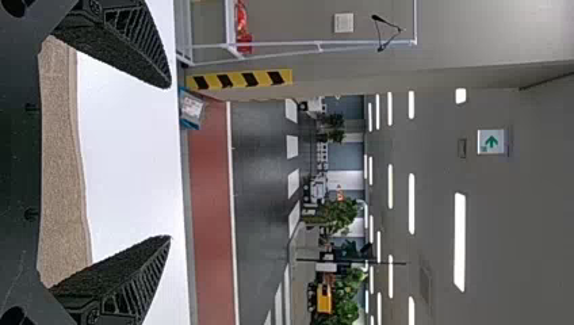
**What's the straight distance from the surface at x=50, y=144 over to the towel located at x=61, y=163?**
0.02 m

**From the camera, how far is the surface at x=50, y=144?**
0.29 m

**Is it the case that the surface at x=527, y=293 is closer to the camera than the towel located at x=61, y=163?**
Nope

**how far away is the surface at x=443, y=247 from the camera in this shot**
4.55 m

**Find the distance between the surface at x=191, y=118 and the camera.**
2.07 m

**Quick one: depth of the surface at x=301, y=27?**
2.01 m

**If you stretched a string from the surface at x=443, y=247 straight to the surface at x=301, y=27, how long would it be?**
4.12 m

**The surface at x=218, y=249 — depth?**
2.85 m

